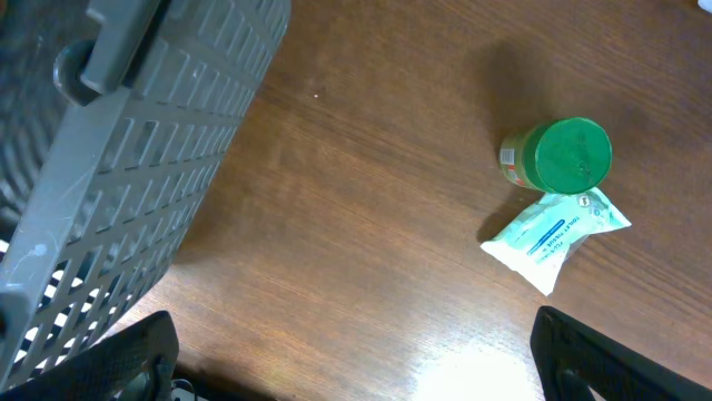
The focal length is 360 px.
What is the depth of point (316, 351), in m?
0.418
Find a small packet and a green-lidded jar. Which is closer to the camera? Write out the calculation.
Small packet: pixel (550, 228), depth ≈ 35.8 cm
Green-lidded jar: pixel (557, 156), depth ≈ 30.4 cm
Compare the depths: 30.4 < 35.8
Answer: green-lidded jar
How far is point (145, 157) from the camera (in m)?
0.194
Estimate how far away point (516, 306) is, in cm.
40.6
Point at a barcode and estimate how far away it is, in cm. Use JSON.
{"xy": [505, 152], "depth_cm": 36.7}
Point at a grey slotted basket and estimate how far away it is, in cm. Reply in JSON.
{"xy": [139, 146], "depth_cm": 18.3}
